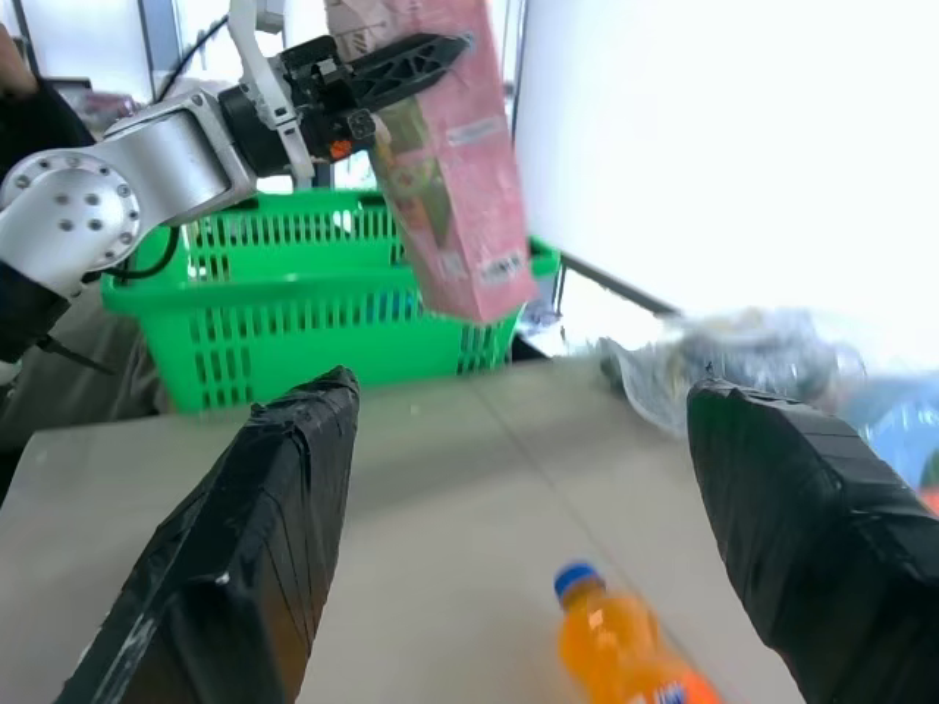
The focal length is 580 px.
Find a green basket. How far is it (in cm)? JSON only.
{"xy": [242, 321], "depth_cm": 49.3}
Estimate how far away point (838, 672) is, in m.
0.06
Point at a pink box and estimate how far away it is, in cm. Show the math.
Pixel: (442, 154)
Edge pixels: (374, 168), (510, 141)
Size in the image = √((510 − 374)² + (168 − 141)²) = 139 px
Real size ≈ 7.9 cm
Distance = focal length × real size / size in the image = 580 × 7.9 / 139 = 33.0 cm
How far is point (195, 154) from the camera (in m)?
0.28
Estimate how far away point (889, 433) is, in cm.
44.2
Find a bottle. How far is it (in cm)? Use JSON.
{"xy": [611, 646], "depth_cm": 28.5}
